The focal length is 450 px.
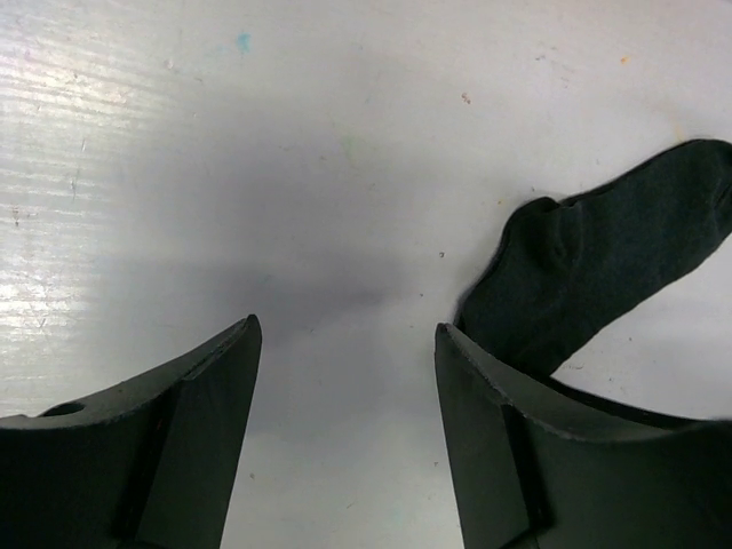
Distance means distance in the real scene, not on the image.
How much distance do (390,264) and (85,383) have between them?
0.455ft

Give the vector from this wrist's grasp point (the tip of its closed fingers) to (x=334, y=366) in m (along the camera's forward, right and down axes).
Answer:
(0.070, -0.009, 0.026)

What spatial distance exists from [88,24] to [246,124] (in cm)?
5.8

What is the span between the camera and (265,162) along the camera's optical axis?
0.595 ft

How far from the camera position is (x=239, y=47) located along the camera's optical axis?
16.6cm

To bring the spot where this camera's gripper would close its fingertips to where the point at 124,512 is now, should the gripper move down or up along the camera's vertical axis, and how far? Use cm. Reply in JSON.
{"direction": "down", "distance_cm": 1.9}

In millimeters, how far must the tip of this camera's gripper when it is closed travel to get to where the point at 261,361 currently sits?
70

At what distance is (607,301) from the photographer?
11.17 inches

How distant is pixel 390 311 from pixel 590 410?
0.482ft

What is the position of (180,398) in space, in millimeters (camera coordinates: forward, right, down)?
(87, -36, 24)

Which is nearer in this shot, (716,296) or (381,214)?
(381,214)

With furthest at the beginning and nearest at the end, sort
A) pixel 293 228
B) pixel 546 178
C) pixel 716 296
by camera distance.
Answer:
pixel 716 296 > pixel 546 178 > pixel 293 228

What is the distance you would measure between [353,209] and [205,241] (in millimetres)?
66

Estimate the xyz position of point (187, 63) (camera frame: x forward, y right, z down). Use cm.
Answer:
(16.1, -6.4, -7.8)

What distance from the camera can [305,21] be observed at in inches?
6.82

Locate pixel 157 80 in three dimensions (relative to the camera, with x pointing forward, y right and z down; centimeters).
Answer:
(15.8, -7.4, -7.0)

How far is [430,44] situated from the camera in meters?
0.197

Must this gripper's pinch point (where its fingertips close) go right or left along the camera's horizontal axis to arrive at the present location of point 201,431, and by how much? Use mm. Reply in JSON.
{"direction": "left", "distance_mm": 30}

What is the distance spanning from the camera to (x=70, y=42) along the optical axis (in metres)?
0.146

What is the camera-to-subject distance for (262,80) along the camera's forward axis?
173 millimetres

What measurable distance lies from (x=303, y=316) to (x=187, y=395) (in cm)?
11.6

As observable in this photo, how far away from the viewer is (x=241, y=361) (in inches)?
5.06

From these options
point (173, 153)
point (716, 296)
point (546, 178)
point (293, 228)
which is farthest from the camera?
point (716, 296)

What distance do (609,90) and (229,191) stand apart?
0.212 m

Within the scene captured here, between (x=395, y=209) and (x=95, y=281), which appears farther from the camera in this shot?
(x=395, y=209)

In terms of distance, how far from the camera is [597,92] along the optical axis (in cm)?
24.2
